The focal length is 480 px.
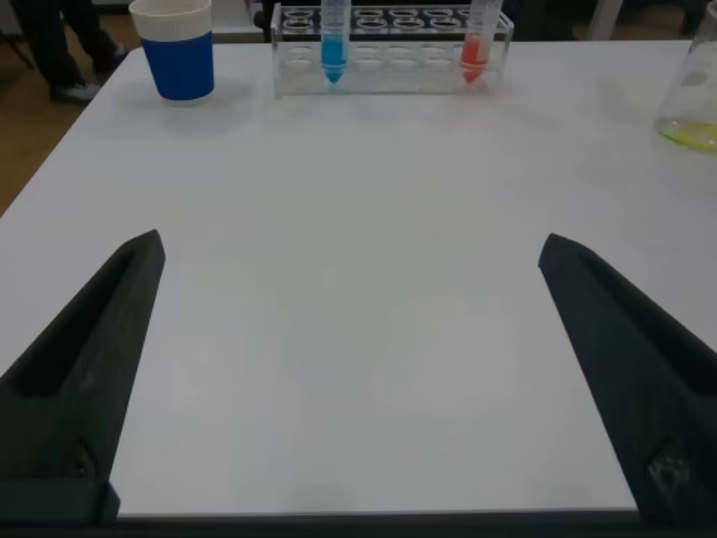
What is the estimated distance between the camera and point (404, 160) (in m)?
0.424

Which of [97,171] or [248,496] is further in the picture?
[97,171]

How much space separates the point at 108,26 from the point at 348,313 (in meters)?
3.288

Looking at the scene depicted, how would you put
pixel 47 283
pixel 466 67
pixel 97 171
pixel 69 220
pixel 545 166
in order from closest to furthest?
pixel 47 283 < pixel 69 220 < pixel 97 171 < pixel 545 166 < pixel 466 67

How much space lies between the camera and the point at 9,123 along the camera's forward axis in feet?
6.133

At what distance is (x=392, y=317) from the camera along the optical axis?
0.295m

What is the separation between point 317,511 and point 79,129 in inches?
16.43

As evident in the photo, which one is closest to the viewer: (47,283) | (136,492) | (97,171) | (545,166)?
(136,492)

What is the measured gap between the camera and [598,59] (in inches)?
24.08

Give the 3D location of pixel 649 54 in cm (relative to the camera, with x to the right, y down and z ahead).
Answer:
(35.8, -26.6, 62.8)

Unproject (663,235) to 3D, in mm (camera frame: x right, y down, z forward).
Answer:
(219, -24, 367)

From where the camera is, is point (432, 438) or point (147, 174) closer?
point (432, 438)

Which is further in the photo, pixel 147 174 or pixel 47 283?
pixel 147 174

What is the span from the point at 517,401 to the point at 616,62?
52.6 centimetres

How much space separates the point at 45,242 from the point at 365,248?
0.228 metres

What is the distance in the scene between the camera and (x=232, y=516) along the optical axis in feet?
0.681

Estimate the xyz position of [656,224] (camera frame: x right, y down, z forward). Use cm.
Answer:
(21.9, -3.3, 37.6)

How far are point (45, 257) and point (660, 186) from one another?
18.72 inches

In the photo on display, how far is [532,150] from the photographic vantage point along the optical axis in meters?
0.448

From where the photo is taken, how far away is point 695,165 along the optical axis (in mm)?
439

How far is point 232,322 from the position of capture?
284 millimetres

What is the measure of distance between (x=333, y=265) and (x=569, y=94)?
14.60 inches

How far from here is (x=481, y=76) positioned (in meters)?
0.544
